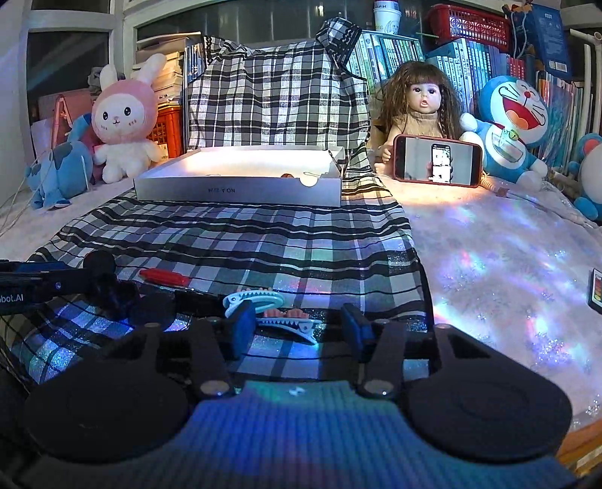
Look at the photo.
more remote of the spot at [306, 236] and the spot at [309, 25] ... the spot at [309, 25]
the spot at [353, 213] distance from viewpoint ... 31 centimeters
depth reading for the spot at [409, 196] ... 37 centimeters
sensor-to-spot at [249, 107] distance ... 53 centimeters
